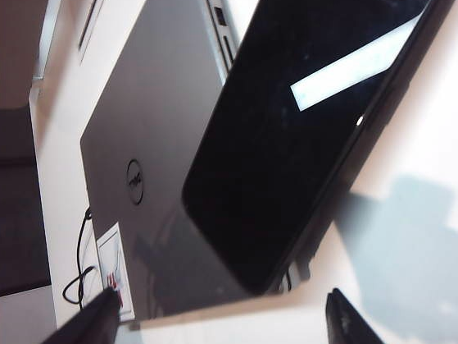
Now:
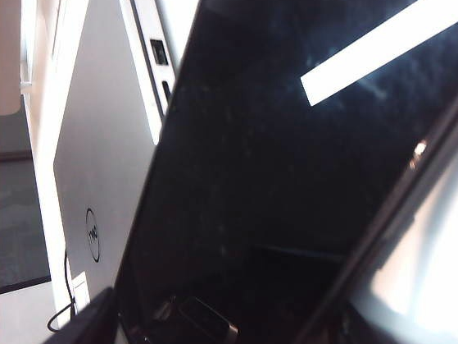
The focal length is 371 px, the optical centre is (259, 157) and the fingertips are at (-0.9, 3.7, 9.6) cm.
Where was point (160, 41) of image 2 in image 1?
[220, 9]
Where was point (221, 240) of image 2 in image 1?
[283, 119]
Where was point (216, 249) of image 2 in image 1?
[279, 125]
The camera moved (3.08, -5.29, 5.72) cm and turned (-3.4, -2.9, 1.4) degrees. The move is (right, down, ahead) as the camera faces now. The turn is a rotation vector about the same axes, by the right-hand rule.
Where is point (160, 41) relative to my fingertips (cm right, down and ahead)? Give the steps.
Same point in image 1: (220, 9)
Lens distortion: small
Without the rotation = (220, 9) rotated by (3.4, 2.9, -1.4) degrees = (234, -16)
Disparity in x = 234 - 160 = 74 px
Pixels from centre = 234 - 259 = -25 px
Depth = (focal length * move right - pixels from centre * move ahead) / disparity = (371 * 3.08 - (-25) * 5.72) / 74 = (1142.68 - (-143)) / 74 = 1285.68 / 74 = 17.4 cm
Right of the camera = (x - centre x) * depth / focal length = (160 - 259) * 17.4 / 371 = -4.6 cm
Down from the camera = (y - centre y) * depth / focal length = (41 - 157) * 17.4 / 371 = -5.4 cm
From the fingertips = (right, down, depth) - fingertips = (-4.6, -5.4, 17.4) - (-0.9, 3.7, 9.6) = (-3.7, -9.1, 7.8) cm
Between the fingers? no
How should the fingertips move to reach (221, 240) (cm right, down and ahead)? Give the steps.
Same point in image 1: (283, 119)
Lens distortion: small
Without the rotation = (283, 119) rotated by (3.4, 2.9, -1.4) degrees = (301, 96)
Disparity in y = 96 - 240 = -144 px
Pixels from centre = 96 - 157 = -61 px
Depth = (focal length * move down - pixels from centre * move ahead) / disparity = (371 * (-5.29) - (-61) * 5.72) / (-144) = (-1962.59 - (-348.92)) / (-144) = -1613.67 / (-144) = 11.2 cm
Right of the camera = (x - centre x) * depth / focal length = (221 - 259) * 11.2 / 371 = -1.1 cm
Down from the camera = (y - centre y) * depth / focal length = (240 - 157) * 11.2 / 371 = 2.5 cm
From the fingertips = (right, down, depth) - fingertips = (-1.1, 2.5, 11.2) - (-0.9, 3.7, 9.6) = (-0.2, -1.2, 1.6) cm
Between the fingers? no
